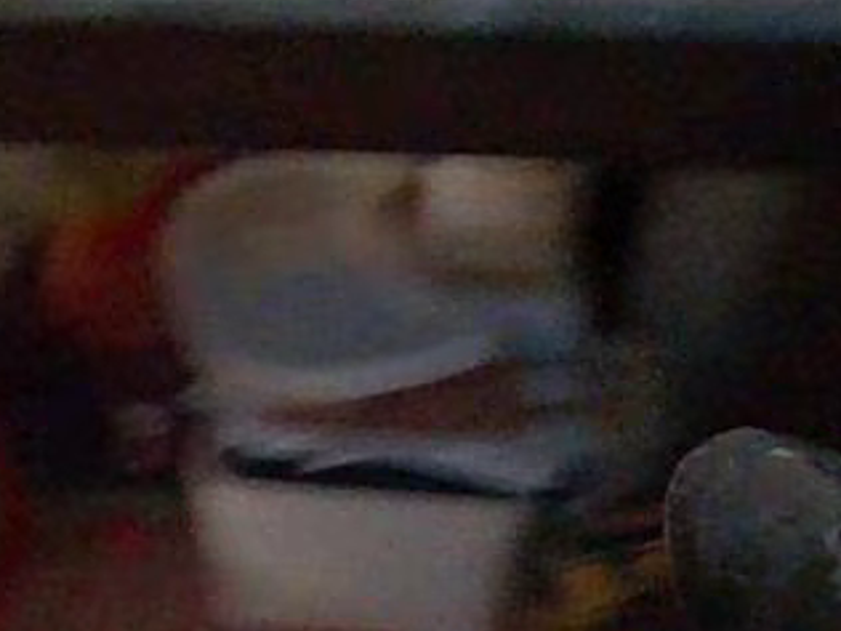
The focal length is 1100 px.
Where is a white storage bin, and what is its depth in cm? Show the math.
Position in the image: (310, 557)
Endpoints: (197, 535), (513, 583)
Size in the image = √((513 − 197)² + (583 − 535)²) = 320 px
Physical size ≈ 29.5 cm
Distance from the camera = focal length × physical size / size in the image = 1100 × 29.5 / 320 = 101.4 cm
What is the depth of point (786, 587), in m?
0.081
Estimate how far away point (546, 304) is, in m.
1.048
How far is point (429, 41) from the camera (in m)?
0.520
